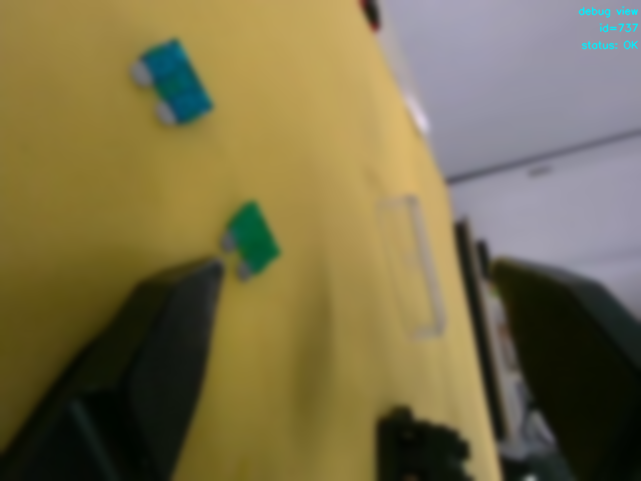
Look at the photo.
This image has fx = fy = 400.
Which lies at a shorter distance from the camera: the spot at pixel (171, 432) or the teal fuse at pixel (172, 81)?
The spot at pixel (171, 432).
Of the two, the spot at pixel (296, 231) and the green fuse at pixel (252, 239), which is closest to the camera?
The green fuse at pixel (252, 239).
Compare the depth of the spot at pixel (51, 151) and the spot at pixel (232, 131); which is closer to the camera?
The spot at pixel (51, 151).
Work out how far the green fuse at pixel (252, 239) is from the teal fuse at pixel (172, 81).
About 4.5 centimetres.
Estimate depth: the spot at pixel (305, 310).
About 13.6 centimetres.
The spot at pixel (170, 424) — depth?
About 6.5 centimetres.
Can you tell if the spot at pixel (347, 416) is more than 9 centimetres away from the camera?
Yes.
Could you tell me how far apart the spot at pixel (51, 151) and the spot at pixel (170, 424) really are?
About 5.1 centimetres.
